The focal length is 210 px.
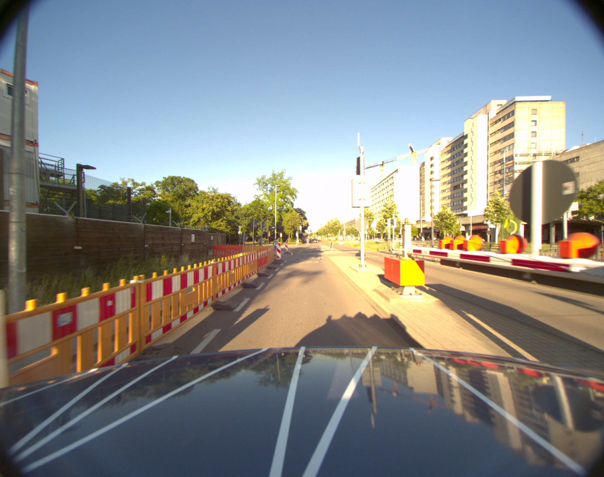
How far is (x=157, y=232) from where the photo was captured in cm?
912

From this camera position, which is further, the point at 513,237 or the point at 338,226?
the point at 338,226

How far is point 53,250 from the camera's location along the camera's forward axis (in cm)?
539

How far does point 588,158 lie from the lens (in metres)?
44.9

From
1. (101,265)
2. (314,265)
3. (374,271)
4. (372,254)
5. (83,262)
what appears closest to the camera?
(83,262)

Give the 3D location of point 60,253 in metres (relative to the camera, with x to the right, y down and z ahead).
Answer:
(-6.30, 0.33, 5.52)

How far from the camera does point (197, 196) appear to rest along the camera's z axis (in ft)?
241

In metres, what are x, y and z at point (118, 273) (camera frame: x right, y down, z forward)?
(-6.01, 1.06, 6.92)

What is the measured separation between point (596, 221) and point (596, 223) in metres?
2.59

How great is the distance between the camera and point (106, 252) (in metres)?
6.81

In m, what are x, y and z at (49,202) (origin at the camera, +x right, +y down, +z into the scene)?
(-15.99, -2.43, 13.37)

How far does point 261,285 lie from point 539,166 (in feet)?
255

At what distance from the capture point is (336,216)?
2363 inches

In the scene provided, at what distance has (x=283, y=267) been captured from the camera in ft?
40.5

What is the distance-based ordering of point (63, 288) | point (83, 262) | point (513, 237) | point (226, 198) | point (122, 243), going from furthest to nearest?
point (513, 237) → point (226, 198) → point (122, 243) → point (83, 262) → point (63, 288)

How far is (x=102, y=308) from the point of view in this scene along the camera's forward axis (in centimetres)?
229

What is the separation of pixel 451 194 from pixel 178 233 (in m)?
90.1

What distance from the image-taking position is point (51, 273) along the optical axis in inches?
210

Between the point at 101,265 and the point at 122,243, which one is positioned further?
the point at 122,243

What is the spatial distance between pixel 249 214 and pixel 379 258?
126 ft

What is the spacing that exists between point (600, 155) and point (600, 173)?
364cm

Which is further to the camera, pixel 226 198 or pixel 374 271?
pixel 226 198

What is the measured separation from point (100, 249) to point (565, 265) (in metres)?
9.74
